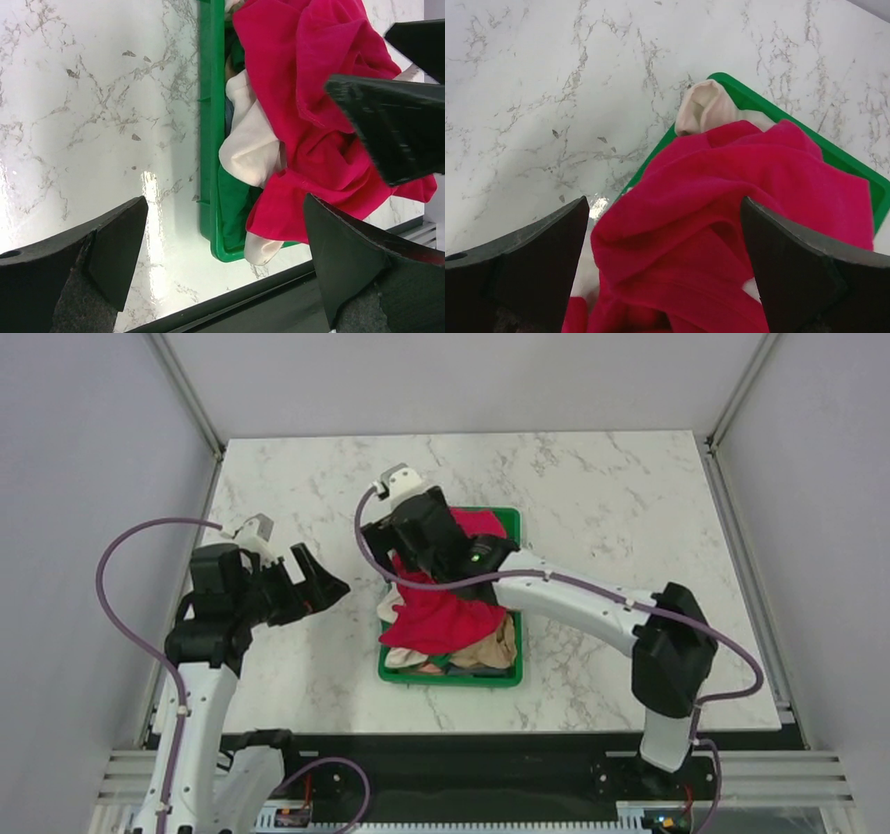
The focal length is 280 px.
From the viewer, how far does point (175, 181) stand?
0.333 m

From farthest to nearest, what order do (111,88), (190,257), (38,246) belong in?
(190,257) → (111,88) → (38,246)

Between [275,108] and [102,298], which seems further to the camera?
[275,108]

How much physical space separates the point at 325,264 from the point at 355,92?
0.359 ft

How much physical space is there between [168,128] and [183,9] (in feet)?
0.484

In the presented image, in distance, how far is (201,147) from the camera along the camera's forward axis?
34.4cm

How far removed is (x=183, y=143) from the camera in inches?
13.32

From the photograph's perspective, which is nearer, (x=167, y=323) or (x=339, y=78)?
(x=339, y=78)

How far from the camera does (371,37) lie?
0.242 meters

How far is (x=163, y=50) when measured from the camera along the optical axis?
1.051 feet

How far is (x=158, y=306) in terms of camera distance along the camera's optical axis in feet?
1.069

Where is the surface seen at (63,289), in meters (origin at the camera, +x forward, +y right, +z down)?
(0.075, -0.043, 0.034)

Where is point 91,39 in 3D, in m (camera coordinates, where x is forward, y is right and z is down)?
(0.279, -0.133, -0.129)

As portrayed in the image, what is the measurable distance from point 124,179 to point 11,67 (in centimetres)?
14.2

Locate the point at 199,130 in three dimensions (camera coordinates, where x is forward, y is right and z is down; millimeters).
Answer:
(349, -29, -45)

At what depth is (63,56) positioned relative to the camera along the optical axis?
0.875ft

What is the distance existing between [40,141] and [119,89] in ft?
0.305

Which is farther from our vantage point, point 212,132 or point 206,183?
point 206,183

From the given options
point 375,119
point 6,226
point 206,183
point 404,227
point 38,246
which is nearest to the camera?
point 38,246

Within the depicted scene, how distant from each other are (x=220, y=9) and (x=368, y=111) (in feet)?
0.660

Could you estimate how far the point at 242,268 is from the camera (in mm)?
393

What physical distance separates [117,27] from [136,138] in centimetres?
11.9

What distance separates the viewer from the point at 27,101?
25.2cm
